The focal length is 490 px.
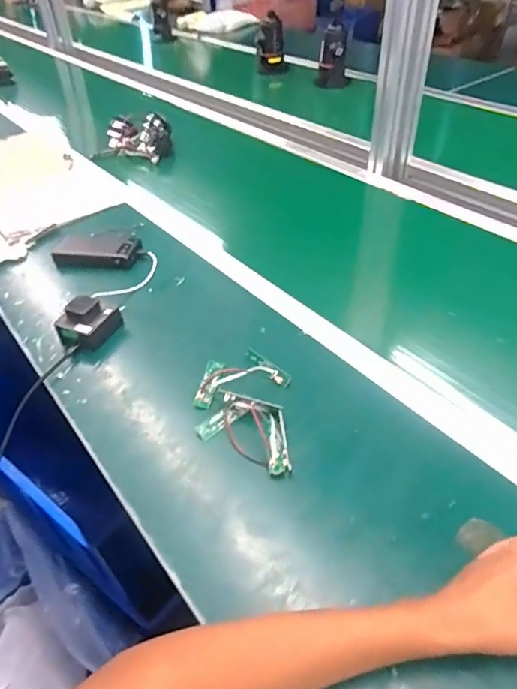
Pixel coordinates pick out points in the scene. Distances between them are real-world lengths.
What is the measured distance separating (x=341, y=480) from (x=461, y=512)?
126mm

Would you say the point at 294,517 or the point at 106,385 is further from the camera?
the point at 106,385

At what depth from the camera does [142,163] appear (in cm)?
130.7

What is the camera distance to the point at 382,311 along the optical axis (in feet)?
4.870

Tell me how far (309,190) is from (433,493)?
142.8 centimetres

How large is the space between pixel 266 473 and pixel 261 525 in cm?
6.3

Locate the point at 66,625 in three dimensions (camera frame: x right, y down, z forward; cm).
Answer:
(-36.9, 54.1, 90.4)

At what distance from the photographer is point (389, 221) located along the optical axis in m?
1.351

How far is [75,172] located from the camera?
4.129 ft

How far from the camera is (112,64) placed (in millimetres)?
2361

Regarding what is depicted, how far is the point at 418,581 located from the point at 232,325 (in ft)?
1.461

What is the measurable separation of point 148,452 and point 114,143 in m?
1.002

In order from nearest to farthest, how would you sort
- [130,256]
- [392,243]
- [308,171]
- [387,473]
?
[387,473]
[130,256]
[392,243]
[308,171]

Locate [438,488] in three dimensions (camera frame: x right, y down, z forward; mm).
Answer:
(197, 158, 538)

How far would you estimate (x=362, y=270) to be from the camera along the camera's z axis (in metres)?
1.460

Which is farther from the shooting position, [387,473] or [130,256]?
[130,256]

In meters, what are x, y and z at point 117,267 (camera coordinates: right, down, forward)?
(-0.259, -0.140, 0.907)

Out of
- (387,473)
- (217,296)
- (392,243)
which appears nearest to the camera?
(387,473)

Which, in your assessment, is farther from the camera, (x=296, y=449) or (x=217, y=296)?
(x=217, y=296)

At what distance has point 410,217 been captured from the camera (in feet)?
4.336

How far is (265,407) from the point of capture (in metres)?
0.610

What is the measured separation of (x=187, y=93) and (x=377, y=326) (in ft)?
3.410

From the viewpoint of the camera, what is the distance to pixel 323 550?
1.616 ft
